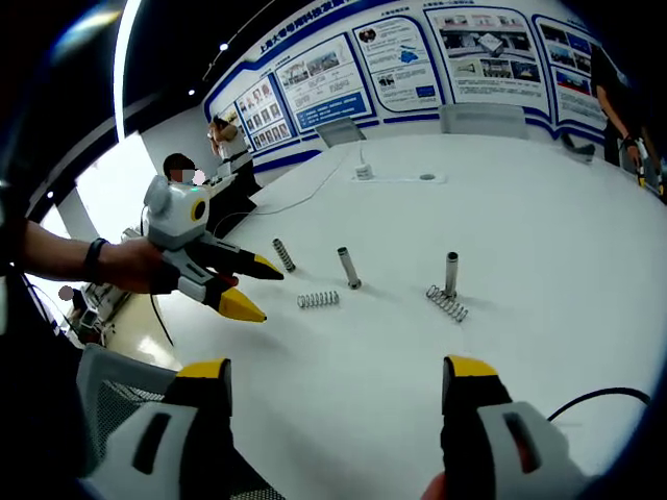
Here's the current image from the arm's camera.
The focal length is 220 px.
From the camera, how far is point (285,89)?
Roughly 2209 mm.
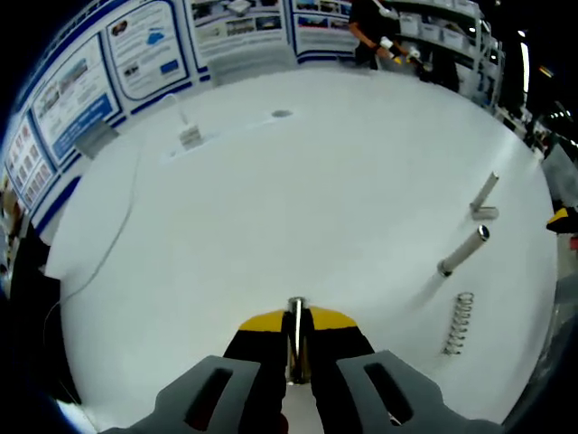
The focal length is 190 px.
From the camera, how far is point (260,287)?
Roughly 135 mm.
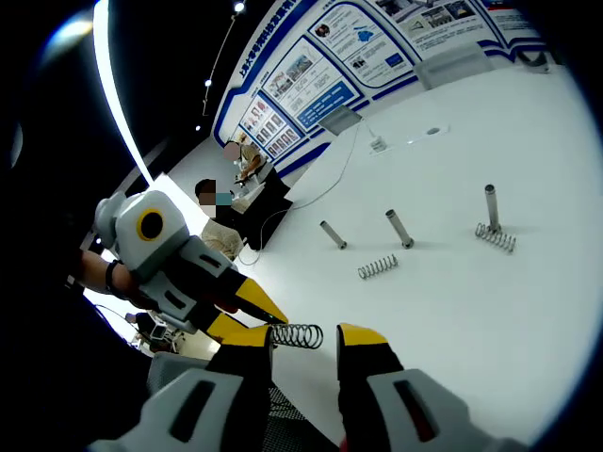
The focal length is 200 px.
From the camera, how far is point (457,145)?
Roughly 272 mm.
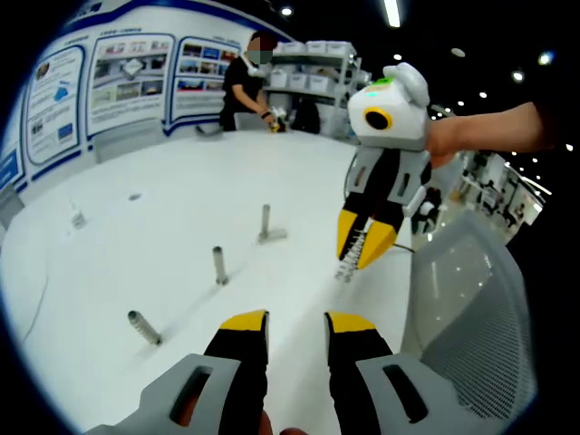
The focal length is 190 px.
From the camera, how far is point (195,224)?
Roughly 320 mm.
